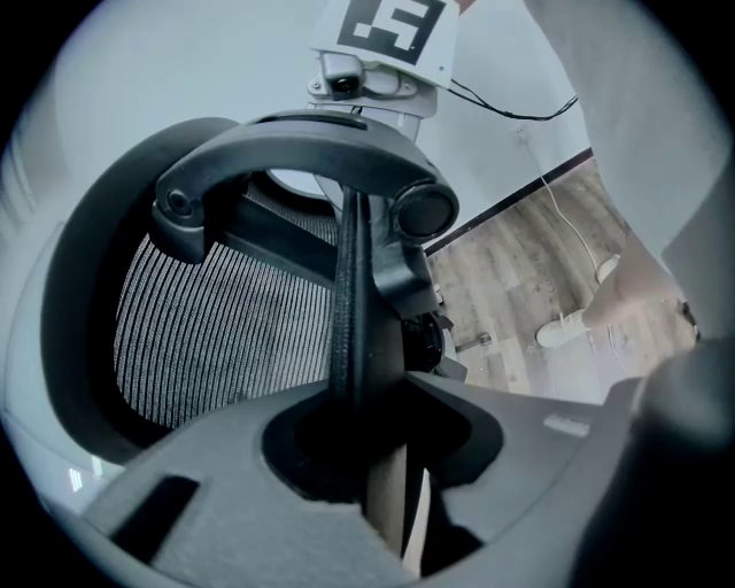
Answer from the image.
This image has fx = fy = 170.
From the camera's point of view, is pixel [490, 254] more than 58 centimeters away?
Yes.
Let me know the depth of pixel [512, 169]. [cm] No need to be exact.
71 centimeters, roughly.
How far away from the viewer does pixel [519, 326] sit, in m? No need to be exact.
I'd estimate 0.79 meters.
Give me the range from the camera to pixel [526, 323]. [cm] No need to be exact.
It's about 76 centimeters away.
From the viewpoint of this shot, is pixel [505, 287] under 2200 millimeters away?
Yes.
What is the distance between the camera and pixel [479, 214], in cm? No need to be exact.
That's 106 centimeters.
